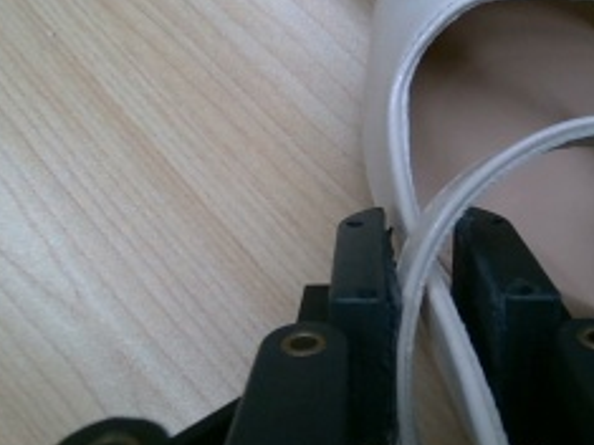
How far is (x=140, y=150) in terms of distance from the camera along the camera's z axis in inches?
5.64

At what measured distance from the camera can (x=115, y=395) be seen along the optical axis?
0.134 meters

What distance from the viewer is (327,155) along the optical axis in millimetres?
139

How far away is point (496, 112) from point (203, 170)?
7.6cm

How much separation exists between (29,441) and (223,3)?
116 millimetres

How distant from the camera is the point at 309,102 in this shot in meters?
0.141

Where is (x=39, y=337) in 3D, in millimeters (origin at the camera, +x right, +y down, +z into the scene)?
(-59, 27, 138)

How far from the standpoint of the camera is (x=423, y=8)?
0.086 m

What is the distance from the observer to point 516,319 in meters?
0.070

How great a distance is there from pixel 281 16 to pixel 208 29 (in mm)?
19

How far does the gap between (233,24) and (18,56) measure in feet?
0.181

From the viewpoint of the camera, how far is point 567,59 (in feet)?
0.449

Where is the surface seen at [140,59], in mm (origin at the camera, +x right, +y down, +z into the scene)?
(-40, -42, 147)

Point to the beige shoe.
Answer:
[547, 165]

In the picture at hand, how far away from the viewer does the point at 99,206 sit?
0.142m
